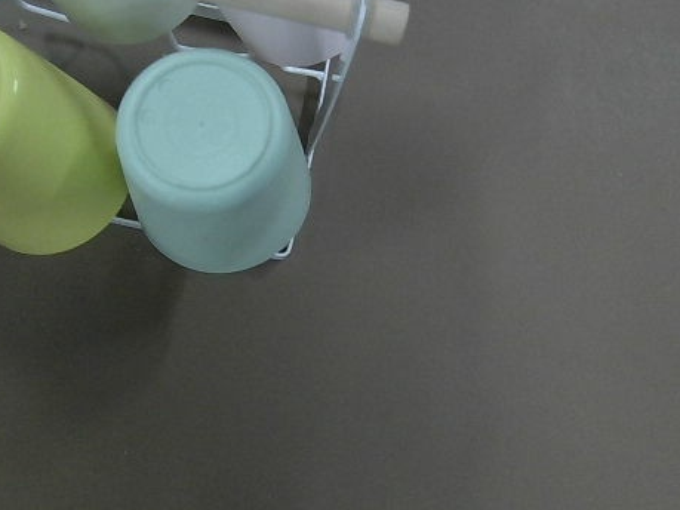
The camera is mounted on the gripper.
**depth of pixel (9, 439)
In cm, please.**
34.6 centimetres

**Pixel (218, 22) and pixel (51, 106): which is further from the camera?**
pixel (218, 22)

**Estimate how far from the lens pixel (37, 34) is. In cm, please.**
37.0 centimetres

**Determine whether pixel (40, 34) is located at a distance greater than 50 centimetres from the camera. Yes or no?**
no

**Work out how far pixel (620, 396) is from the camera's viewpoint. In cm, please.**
40.0 centimetres

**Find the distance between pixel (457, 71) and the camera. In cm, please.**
40.7 centimetres

